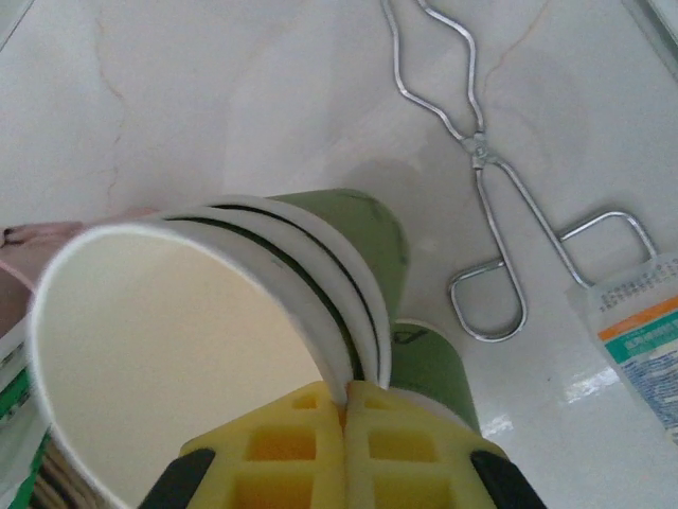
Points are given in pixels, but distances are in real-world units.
How far is it from the spot at pixel column 611, row 128 over to the spot at pixel column 198, row 159?
Answer:
9 inches
6.2 inches — is the spot at pixel column 636, row 476 closer than that to the camera? (yes/no)
Answer:
no
What is the distance between the camera and the spot at pixel column 607, row 132?
Answer:
8 inches
Next, the distance between the spot at pixel column 607, row 132 and the spot at pixel column 154, row 116.
Answer:
10 inches
the spot at pixel column 198, row 159 further than 24 inches from cam
(yes/no)
Answer:
no
Determine the distance from the spot at pixel column 634, row 303 to the spot at pixel column 506, row 194.
Answer:
3 inches
